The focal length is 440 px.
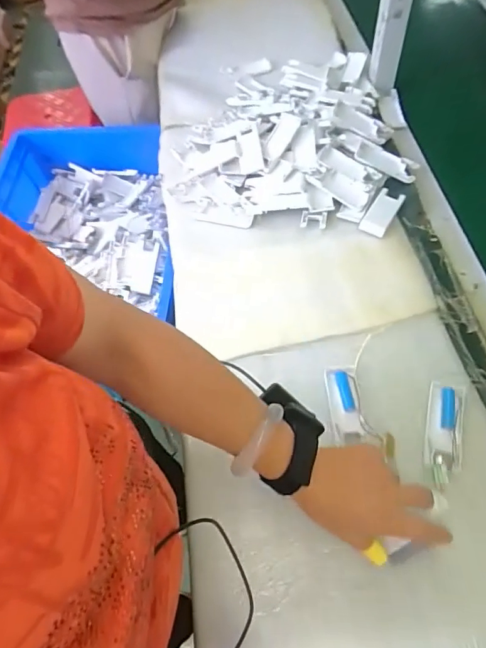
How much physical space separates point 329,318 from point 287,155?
0.976 feet

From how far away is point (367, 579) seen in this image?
439 mm

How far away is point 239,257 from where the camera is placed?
2.220 ft

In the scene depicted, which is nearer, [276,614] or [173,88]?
[276,614]

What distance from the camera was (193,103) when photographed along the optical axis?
861 millimetres

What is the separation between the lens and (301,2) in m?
1.06

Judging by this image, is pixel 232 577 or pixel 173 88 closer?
pixel 232 577

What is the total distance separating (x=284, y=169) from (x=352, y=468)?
19.26 inches

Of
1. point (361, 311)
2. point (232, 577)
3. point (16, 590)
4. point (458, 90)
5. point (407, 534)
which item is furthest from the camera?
point (458, 90)

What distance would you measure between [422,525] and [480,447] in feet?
0.48

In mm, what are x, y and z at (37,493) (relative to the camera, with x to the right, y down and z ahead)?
(-81, 67, 172)

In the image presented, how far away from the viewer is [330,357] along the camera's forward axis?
1.855 ft

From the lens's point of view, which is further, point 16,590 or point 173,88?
point 173,88

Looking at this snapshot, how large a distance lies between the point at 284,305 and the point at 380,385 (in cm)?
17.4

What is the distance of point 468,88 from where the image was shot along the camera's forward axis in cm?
119.3

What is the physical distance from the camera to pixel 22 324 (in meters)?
0.18

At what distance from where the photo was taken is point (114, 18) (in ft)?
2.87

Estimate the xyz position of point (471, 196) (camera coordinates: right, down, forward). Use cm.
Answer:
(73.1, -40.9, 139.5)

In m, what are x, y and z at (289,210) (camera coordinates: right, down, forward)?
(0.073, -0.180, 0.689)

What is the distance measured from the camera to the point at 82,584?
18.2 centimetres

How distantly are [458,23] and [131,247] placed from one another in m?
0.98

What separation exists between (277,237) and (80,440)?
0.54 metres

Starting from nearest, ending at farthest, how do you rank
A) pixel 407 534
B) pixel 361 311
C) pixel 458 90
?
pixel 407 534, pixel 361 311, pixel 458 90
